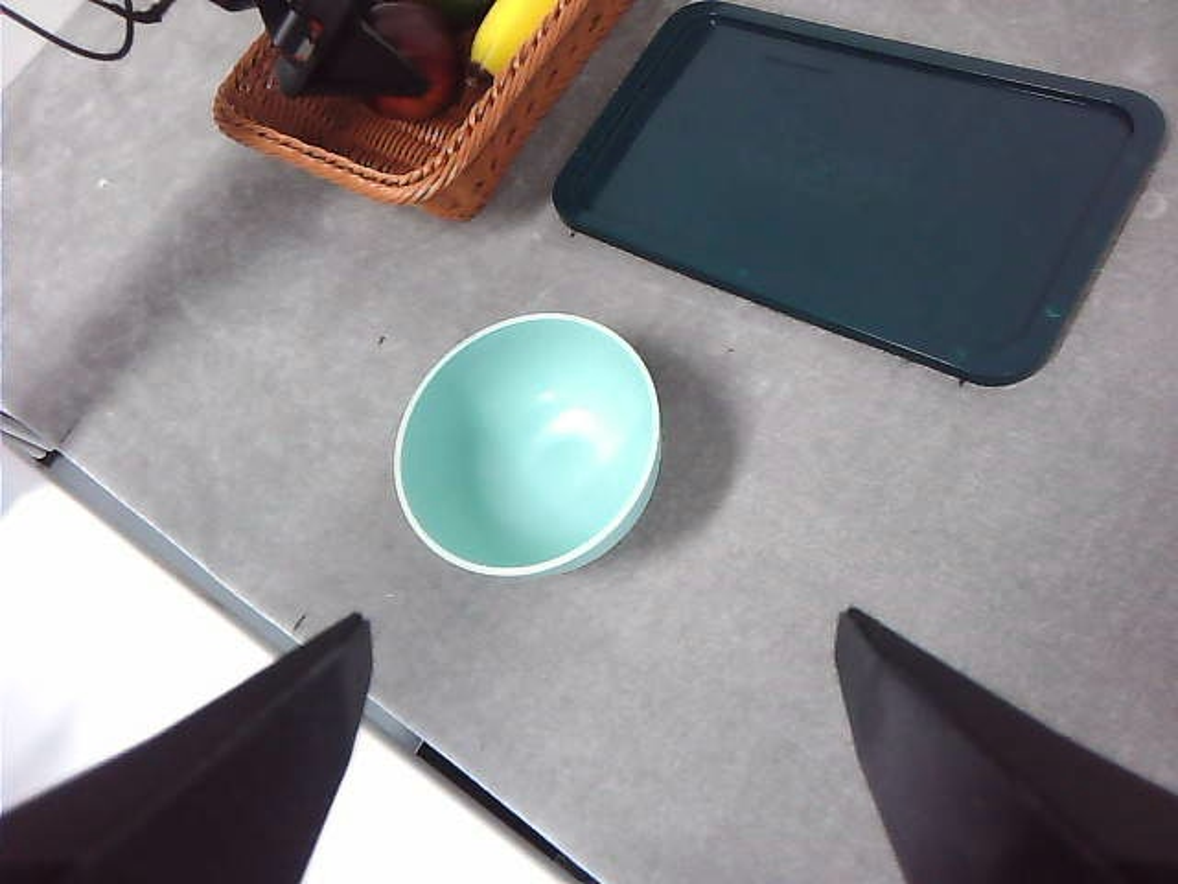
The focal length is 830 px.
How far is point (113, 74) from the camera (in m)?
0.650
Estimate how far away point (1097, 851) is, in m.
0.067
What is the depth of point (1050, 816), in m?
0.073
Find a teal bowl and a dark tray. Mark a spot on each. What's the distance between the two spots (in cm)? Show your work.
Teal bowl: at (525, 455), depth ~ 39.3 cm
Dark tray: at (923, 201), depth ~ 39.6 cm
Difference across the image ~ 22.4 cm
Depth difference = 39.6 - 39.3 = 0.3 cm
Distance = sqrt(difference across the image**2 + depth difference**2) = sqrt(22.4**2 + 0.3**2) = 22.4 cm
